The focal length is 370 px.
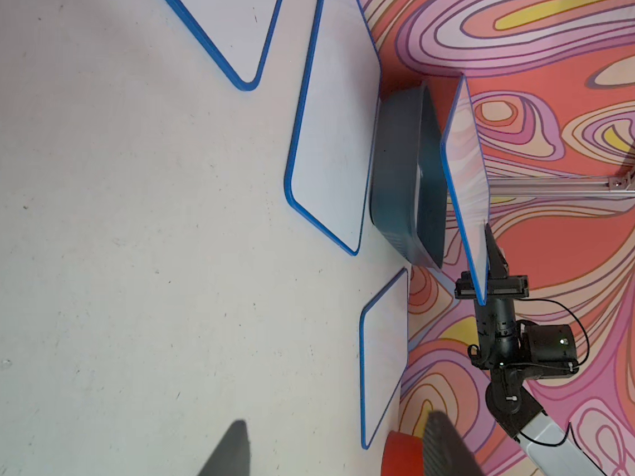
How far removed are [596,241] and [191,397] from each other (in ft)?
2.82

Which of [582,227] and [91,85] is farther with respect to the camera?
[582,227]

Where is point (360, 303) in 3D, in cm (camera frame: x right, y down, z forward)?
(6.4, 9.0, 55.0)

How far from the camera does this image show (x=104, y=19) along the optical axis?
186mm

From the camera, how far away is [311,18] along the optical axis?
381 millimetres

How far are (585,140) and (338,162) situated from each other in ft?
1.80

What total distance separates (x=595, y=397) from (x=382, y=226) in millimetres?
539

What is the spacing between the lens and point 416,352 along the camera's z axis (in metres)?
0.86

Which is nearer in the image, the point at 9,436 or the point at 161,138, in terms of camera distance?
the point at 9,436

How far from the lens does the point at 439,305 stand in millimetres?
867

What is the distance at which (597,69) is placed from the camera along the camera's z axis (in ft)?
1.77

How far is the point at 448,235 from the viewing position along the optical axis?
0.91 meters

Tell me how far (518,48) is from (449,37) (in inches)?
3.99

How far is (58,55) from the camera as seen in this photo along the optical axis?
0.17 m

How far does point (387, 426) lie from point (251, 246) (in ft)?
1.83

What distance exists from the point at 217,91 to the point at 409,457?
2.177 ft

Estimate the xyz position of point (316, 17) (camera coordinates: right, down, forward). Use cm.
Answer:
(-0.1, -21.7, 38.7)

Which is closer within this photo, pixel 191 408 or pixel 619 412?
pixel 191 408

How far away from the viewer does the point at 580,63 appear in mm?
532

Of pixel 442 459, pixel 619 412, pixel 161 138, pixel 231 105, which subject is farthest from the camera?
pixel 619 412

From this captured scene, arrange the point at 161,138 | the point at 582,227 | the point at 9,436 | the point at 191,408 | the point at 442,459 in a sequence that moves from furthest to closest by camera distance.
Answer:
the point at 582,227
the point at 191,408
the point at 161,138
the point at 9,436
the point at 442,459

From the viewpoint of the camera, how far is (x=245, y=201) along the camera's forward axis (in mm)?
294

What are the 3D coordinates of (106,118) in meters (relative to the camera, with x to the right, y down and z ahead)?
(-0.106, -0.056, 0.188)
